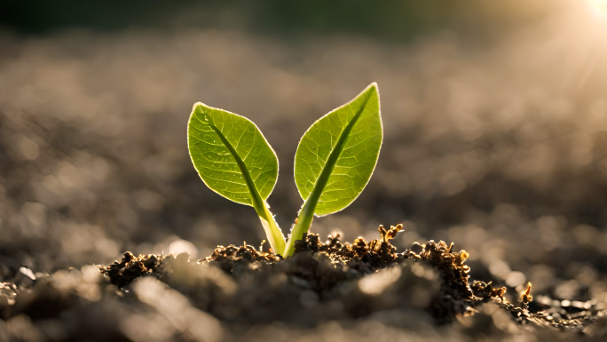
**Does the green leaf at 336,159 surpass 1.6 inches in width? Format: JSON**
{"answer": false}

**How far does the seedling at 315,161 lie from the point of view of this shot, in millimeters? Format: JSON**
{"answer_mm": 147}

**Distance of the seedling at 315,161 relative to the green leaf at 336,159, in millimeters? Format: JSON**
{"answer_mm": 6}

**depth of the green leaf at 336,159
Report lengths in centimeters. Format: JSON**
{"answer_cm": 14.6}

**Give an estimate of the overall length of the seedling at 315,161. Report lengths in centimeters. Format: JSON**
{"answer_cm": 4.6}

